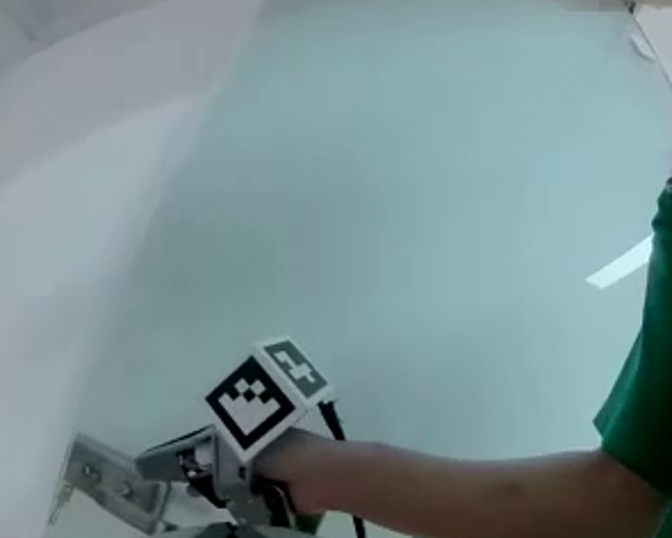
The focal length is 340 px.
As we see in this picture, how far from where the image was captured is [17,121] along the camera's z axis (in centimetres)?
106.7

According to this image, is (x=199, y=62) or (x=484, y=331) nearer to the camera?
(x=484, y=331)

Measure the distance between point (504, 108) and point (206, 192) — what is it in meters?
0.614

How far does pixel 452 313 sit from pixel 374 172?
28.2 cm

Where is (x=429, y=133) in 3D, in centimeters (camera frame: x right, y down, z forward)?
(17.8, -25.4, 67.0)

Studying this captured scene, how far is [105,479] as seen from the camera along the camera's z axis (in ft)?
1.055

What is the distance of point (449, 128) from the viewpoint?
0.673 meters

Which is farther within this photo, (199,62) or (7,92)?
(7,92)

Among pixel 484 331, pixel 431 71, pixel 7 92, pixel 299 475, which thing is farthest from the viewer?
pixel 7 92

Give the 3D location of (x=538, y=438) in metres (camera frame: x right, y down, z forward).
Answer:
(0.275, 0.200, 0.404)

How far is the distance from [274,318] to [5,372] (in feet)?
2.278

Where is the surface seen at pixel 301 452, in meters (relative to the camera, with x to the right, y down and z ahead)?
(-0.020, 0.135, 0.233)

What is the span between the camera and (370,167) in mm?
641

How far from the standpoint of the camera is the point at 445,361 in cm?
46.9

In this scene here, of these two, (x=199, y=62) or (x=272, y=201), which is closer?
(x=272, y=201)

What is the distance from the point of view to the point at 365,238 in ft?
1.876

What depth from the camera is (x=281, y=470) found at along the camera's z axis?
226 mm

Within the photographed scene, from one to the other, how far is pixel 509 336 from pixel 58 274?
2.982 feet

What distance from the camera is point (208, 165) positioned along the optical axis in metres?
0.695

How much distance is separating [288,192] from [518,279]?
39.7 cm

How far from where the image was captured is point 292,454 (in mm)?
232

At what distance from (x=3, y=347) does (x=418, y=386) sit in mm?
933

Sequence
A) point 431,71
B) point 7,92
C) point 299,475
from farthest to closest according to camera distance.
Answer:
point 7,92
point 431,71
point 299,475
